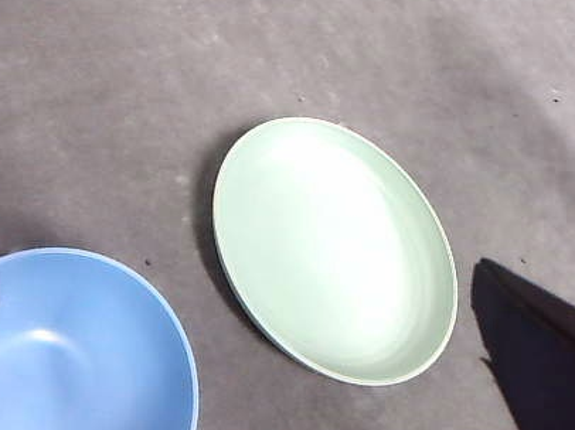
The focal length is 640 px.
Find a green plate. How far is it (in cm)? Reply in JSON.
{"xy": [334, 252], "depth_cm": 46.9}
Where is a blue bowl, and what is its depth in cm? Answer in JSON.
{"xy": [87, 376], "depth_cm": 34.5}
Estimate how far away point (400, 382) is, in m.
0.437
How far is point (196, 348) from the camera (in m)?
0.387
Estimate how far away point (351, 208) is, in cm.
50.0
